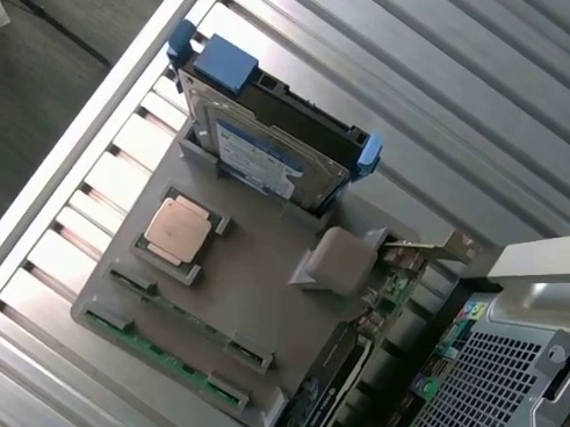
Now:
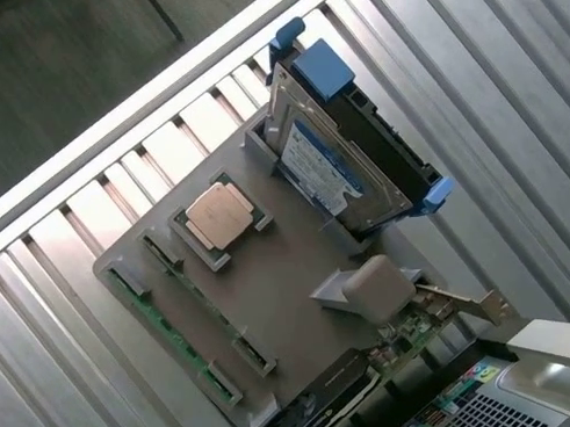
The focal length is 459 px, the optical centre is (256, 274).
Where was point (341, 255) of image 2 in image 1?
[309, 235]
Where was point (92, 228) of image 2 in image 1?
[60, 276]
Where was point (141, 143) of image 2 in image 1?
[83, 180]
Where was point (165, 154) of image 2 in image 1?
[110, 185]
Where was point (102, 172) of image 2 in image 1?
[54, 219]
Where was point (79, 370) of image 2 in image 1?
[86, 417]
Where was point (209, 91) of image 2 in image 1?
[136, 111]
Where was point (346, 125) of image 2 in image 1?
[263, 112]
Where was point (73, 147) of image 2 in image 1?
[19, 204]
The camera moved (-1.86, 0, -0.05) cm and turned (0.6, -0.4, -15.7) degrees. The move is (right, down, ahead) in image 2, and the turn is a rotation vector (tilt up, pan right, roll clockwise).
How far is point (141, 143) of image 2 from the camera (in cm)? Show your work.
Match in image 1: (83, 180)
Lens distortion: small
With the camera's turn undone = (83, 180) rotated by (-0.6, 0.4, 15.7) degrees = (118, 143)
Shift in x = 118 - 141 = -23 px
Pixels from centre = 118 - 256 = -138 px
Depth = (focal length · move right - pixels from centre · move ahead) / shift = (459 · (-1.86) - (-138) · (-0.05)) / (-23) = (-853.74 - 6.9) / (-23) = -860.64 / (-23) = 37.4 cm
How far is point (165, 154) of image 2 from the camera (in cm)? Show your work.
Match in image 1: (110, 185)
Lens distortion: small
With the camera's turn undone = (110, 185) rotated by (-0.6, 0.4, 15.7) degrees = (143, 155)
Shift in x = 143 - 165 = -22 px
Pixels from centre = 143 - 256 = -113 px
Depth = (focal length · move right - pixels from centre · move ahead) / shift = (459 · (-1.86) - (-113) · (-0.05)) / (-22) = (-853.74 - 5.65) / (-22) = -859.39 / (-22) = 39.1 cm
